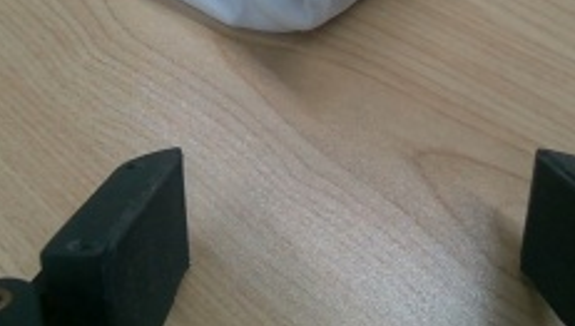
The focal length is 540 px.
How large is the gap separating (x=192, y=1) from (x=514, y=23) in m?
0.081

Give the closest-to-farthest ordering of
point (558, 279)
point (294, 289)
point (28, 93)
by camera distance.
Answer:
1. point (558, 279)
2. point (294, 289)
3. point (28, 93)

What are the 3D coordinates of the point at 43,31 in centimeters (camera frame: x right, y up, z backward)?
(-6.1, 3.3, -13.8)

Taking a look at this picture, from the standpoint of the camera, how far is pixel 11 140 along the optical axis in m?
0.122

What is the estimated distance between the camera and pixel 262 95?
12.5 cm

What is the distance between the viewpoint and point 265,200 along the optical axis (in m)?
0.112

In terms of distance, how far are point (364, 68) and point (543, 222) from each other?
0.195 feet

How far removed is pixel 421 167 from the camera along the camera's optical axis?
0.377 ft

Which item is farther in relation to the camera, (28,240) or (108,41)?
(108,41)

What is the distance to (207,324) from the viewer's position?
101 millimetres

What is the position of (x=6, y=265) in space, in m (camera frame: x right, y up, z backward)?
(-0.055, -0.020, -0.107)

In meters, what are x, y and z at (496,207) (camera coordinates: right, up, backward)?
(0.043, -0.009, -0.110)

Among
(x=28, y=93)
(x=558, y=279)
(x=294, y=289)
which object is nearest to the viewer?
(x=558, y=279)

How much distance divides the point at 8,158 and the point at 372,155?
7.9 cm

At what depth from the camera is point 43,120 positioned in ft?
0.407

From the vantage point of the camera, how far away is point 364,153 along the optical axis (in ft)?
0.384

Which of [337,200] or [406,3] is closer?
[337,200]

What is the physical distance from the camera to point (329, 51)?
0.432ft

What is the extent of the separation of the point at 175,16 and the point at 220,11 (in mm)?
15

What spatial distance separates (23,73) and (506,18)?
120mm

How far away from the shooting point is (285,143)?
119mm

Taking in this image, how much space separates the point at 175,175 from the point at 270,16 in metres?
0.052

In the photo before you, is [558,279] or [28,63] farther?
[28,63]
